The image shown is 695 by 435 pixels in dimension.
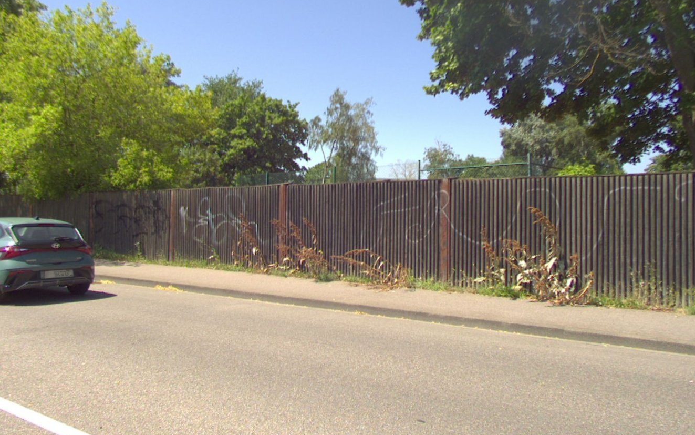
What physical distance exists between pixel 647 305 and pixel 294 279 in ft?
20.9

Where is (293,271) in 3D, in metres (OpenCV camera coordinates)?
(-1.26, 1.20, 11.98)

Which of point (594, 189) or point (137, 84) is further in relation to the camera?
point (137, 84)

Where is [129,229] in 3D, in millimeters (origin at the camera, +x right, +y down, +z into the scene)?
(-6626, 351, 15440)

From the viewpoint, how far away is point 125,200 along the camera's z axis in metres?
15.5

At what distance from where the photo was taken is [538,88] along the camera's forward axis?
16187 millimetres

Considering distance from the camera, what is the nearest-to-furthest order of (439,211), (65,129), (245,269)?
(439,211) → (245,269) → (65,129)

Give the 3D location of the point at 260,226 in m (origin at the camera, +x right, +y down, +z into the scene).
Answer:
(-2.15, 0.21, 12.72)

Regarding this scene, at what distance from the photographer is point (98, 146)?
15769mm

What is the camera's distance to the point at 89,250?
8.25 metres

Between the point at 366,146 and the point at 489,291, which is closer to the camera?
the point at 489,291

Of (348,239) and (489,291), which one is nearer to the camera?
(489,291)

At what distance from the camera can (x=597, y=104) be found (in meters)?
16.4

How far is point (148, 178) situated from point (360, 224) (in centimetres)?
714

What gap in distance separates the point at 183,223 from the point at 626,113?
1313cm

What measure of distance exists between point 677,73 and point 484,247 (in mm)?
11468

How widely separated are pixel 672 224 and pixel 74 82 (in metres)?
17.9

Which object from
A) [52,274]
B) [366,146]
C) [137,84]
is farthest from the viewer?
[366,146]

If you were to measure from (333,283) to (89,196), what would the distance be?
33.6 ft

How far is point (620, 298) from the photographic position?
8677mm

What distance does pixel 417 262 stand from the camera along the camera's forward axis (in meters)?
10.6

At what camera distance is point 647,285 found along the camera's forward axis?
27.8 ft

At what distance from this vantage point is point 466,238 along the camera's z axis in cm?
1008
